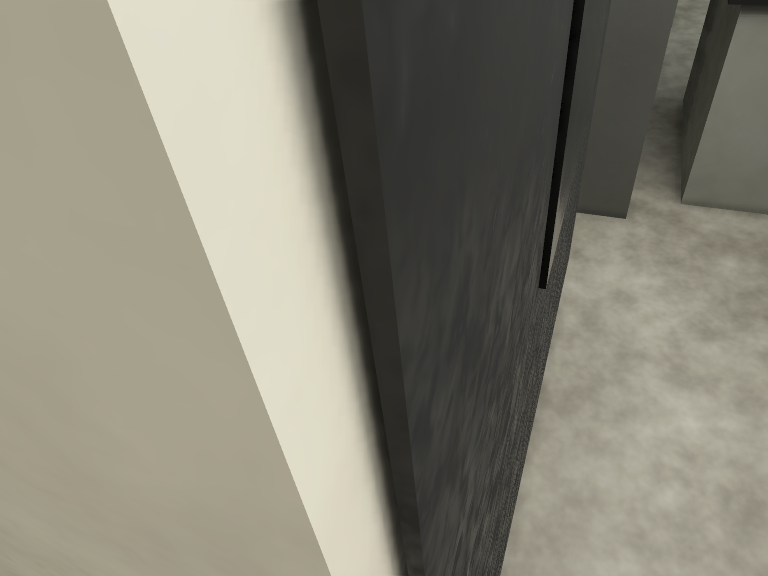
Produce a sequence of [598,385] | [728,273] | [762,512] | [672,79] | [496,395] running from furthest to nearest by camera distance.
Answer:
[672,79]
[728,273]
[598,385]
[762,512]
[496,395]

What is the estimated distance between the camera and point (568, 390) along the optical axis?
6.055 ft

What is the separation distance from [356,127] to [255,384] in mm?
65

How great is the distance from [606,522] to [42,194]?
5.528 feet

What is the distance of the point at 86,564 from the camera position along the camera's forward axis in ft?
1.235

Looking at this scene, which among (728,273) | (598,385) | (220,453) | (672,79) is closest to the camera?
(220,453)

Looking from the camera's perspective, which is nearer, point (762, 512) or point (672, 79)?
point (762, 512)

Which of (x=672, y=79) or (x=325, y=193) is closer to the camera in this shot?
(x=325, y=193)

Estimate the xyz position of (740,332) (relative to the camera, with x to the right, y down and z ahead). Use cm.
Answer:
(117.8, 14.7, 195.0)

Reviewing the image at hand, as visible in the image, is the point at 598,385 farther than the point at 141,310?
Yes

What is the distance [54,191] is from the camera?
0.372ft

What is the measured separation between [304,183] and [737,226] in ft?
8.589

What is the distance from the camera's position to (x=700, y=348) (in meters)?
1.917

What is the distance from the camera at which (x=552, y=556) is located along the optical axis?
1.489 meters

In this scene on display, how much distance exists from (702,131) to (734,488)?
135.0cm

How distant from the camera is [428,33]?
0.162 metres

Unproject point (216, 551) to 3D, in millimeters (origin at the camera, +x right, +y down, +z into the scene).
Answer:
(-70, 110, 247)

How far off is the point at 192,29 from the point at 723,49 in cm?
252.4

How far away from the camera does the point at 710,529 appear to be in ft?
4.927

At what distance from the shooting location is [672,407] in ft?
5.801

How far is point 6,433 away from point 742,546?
1.712 m

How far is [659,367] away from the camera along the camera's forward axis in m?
1.877

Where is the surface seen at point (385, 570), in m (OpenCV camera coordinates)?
(0.001, 0.142, 0.297)
